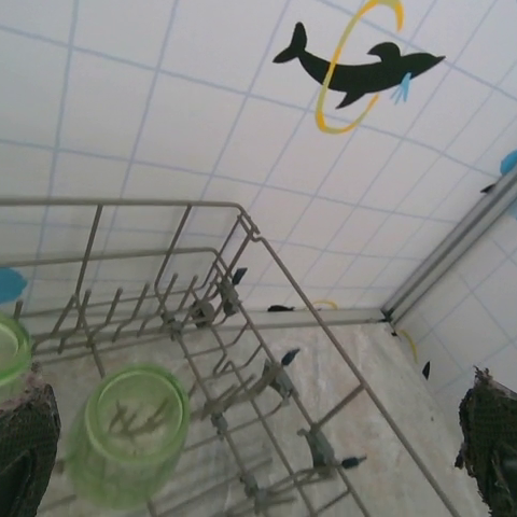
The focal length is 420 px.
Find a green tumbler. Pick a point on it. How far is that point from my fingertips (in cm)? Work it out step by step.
Where the fingertips would meet: pixel (262, 405), depth: about 9.6 cm
Green tumbler: pixel (129, 432), depth: about 25.6 cm
Ahead = object depth - fingertip depth = 25.6 - 9.6 = 16.0 cm
Right of the fingertips: about -7.8 cm
Down from the fingertips: about 7.2 cm
Straight-line distance = sqrt(ahead^2 + right^2 + down^2) = sqrt(16.0^2 + (-7.8)^2 + 7.2^2) = 19.2 cm
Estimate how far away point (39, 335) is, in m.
0.422
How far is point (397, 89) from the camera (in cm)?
42.2
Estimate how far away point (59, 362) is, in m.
0.413
